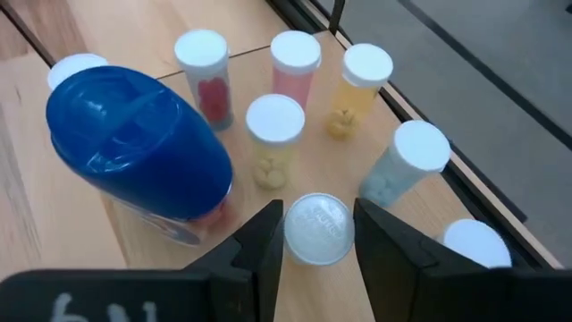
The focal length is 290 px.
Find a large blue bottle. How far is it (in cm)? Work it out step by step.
Pixel: (134, 147)
Endpoints: (101, 190), (170, 89)
Size in the image = √((170 − 101)² + (190 − 89)²) = 122 px
True size ≈ 4.0 cm
Distance = focal length × true size / size in the image = 290 × 4.0 / 122 = 9.5 cm
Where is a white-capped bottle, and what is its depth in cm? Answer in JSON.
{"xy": [318, 227], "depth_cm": 10.9}
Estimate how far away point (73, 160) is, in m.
0.09
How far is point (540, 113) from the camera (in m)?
1.43
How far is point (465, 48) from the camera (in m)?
1.61
